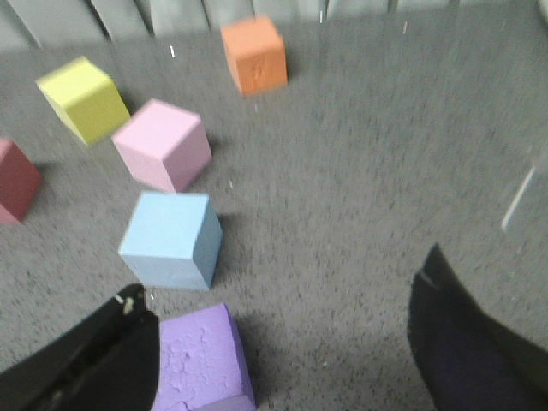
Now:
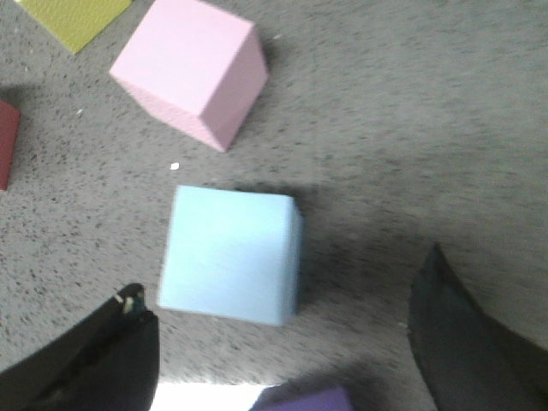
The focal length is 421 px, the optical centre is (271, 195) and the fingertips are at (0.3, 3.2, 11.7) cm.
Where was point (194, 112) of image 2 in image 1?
[160, 157]
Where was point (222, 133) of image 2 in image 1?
[176, 180]
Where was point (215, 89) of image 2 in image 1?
[173, 146]
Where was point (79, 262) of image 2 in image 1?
[65, 264]
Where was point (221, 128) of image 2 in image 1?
[176, 175]
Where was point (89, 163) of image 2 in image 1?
[84, 206]
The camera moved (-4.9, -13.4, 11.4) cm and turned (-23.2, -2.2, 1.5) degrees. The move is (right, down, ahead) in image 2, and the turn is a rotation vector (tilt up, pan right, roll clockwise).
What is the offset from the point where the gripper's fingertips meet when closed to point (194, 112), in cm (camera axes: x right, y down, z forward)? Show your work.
In image 1: (160, 157)
Lens distortion: small
Corrected for the turn = (160, 157) rotated by (23.2, 2.2, -1.5) degrees = (161, -27)
Shift in y = -27 - 112 = -139 px
Pixels from centre = -27 - 195 = -222 px
Depth = (focal length * move down - pixels from centre * move ahead) / shift = (421 * (-13.4) - (-222) * 11.4) / (-139) = (-5641.4 - (-2530.8)) / (-139) = -3110.6 / (-139) = 22.4 cm
Right of the camera = (x - centre x) * depth / focal length = (194 - 271) * 22.4 / 421 = -4.1 cm
Down from the camera = (y - centre y) * depth / focal length = (112 - 195) * 22.4 / 421 = -4.4 cm
Offset = (right, down, depth) - fingertips = (-4.1, -4.4, 22.4) - (0.3, 3.2, 11.7) = (-4.4, -7.6, 10.7) cm
Is that point where the fingertips would close? no
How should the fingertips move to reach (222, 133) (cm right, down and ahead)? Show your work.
In image 1: (176, 180)
Lens distortion: small
Corrected for the turn = (176, 180) rotated by (23.2, 2.2, -1.5) degrees = (181, 0)
Shift in y = 0 - 133 = -133 px
Pixels from centre = 0 - 195 = -195 px
Depth = (focal length * move down - pixels from centre * move ahead) / shift = (421 * (-13.4) - (-195) * 11.4) / (-133) = (-5641.4 - (-2223)) / (-133) = -3418.4 / (-133) = 25.7 cm
Right of the camera = (x - centre x) * depth / focal length = (222 - 271) * 25.7 / 421 = -3.0 cm
Down from the camera = (y - centre y) * depth / focal length = (133 - 195) * 25.7 / 421 = -3.8 cm
Offset = (right, down, depth) - fingertips = (-3.0, -3.8, 25.7) - (0.3, 3.2, 11.7) = (-3.3, -7.0, 14.0) cm
Is that point where the fingertips would close? no
